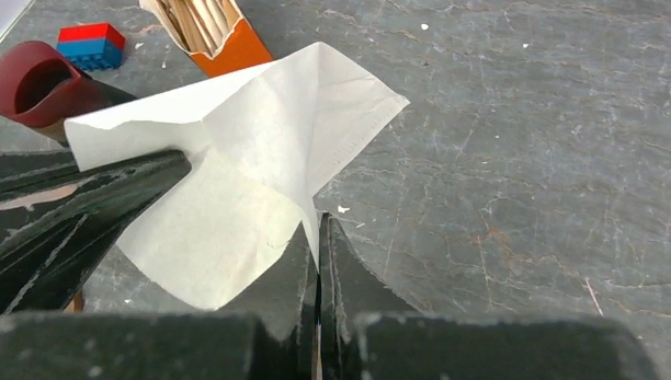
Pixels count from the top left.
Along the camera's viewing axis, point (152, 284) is 0.458 m out.
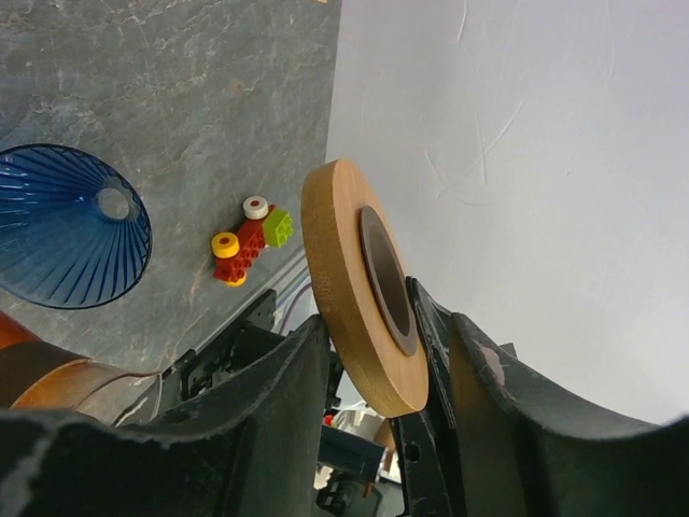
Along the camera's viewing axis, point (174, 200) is 0.433 m out.
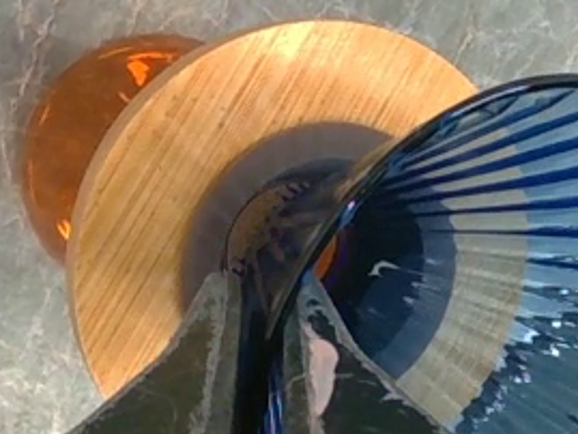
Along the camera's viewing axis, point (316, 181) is 0.181 m out.
